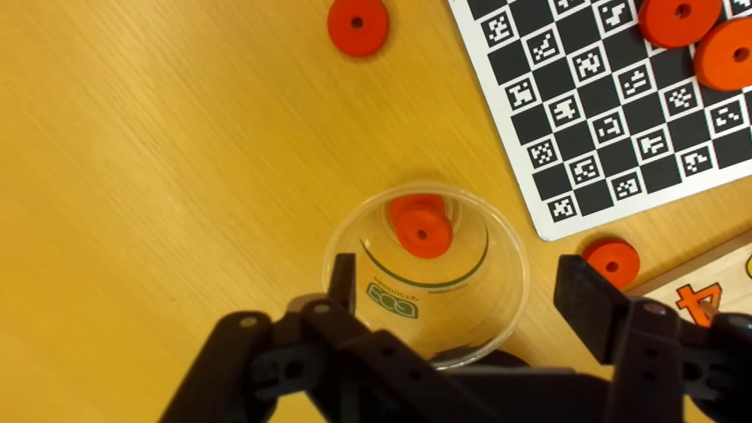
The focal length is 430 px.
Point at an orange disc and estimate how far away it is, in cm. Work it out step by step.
Position in the image: (359, 18)
Endpoints: (328, 28), (388, 28)
Span in the image = 388 - 328 = 60 px
Actual span ≈ 3.6 cm
Depth = focal length · actual span / span in the image = 430 · 3.6 / 60 = 25.8 cm
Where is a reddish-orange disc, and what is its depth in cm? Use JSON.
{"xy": [677, 21], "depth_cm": 22.6}
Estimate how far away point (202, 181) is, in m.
0.307
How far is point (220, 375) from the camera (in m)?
0.091
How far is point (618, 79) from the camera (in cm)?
25.0
